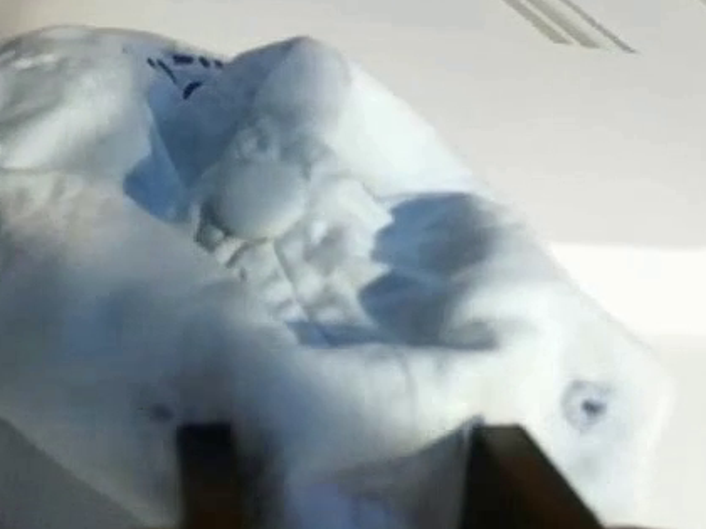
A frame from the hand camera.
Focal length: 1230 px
Q1. Compare point column 81, row 355 with point column 409, row 19: which one is closer to the camera?
A1. Pretty sure it's point column 81, row 355.

Q2. how far away is the hat at column 222, row 314 from the camera in this shot
(in mm)
A2. Estimated at 172 millimeters.

Q3. Measured from the camera, is point column 362, row 333 farther than point column 5, row 101? Return a boolean.
A3. False

Q4. Give me the range from the camera to point column 185, row 506. (in mm)
A4. Maybe 141 millimeters.

Q5. What's the distance to point column 547, row 422 from the camera position? (in mm)
A5. Approximately 179 millimeters.

Q6. Estimate depth: point column 335, row 378. (in mm)
A6. Approximately 163 millimeters.

